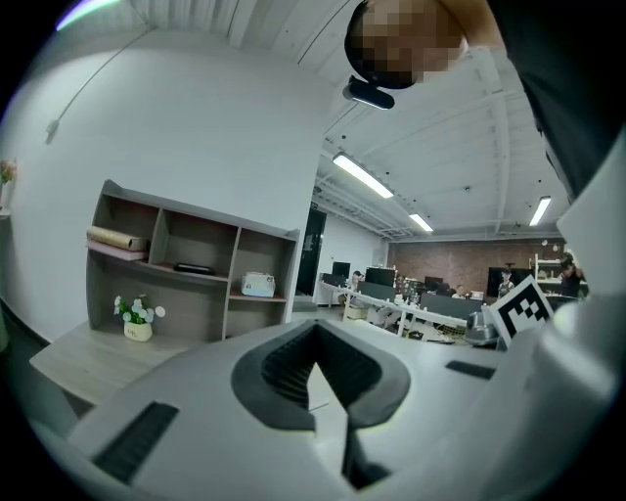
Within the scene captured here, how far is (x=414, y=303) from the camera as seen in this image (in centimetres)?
193.3

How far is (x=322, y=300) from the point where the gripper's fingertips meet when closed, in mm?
3945

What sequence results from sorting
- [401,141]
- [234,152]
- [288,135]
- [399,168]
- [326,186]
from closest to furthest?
[234,152], [288,135], [401,141], [399,168], [326,186]

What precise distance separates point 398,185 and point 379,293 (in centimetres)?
199.5

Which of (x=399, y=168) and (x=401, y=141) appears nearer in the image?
(x=401, y=141)

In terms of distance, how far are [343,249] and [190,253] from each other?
389.3 cm

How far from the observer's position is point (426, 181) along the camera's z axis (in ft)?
6.669

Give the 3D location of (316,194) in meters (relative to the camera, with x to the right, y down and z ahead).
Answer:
(0.057, -1.376, 3.413)

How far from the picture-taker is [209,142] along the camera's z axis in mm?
519

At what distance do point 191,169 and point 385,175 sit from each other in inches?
104.84

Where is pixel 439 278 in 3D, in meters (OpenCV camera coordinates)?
(3.598, 0.782, 3.437)

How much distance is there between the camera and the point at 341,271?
10.847ft

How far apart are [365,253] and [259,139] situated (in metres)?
4.443

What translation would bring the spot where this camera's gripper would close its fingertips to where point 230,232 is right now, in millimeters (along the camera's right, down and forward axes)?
(-381, -137, 493)

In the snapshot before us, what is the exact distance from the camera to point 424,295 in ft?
5.560

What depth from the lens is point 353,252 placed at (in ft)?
14.226

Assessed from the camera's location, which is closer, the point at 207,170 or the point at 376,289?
the point at 207,170

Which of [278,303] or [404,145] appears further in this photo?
[404,145]

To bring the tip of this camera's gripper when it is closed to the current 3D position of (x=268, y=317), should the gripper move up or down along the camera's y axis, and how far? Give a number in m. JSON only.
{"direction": "down", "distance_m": 0.284}

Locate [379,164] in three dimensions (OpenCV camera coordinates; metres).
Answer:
(1.025, -1.365, 2.022)

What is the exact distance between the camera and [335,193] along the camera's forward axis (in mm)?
2889

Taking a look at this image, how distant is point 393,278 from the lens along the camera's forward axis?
218.7 centimetres

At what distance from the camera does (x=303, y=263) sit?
404.8cm

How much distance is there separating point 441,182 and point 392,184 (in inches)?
34.35

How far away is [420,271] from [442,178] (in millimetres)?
3297

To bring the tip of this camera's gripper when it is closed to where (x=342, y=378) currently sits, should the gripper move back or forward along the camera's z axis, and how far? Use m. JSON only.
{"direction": "back", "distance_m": 0.035}

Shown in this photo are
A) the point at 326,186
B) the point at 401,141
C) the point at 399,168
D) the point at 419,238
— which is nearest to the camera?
the point at 401,141
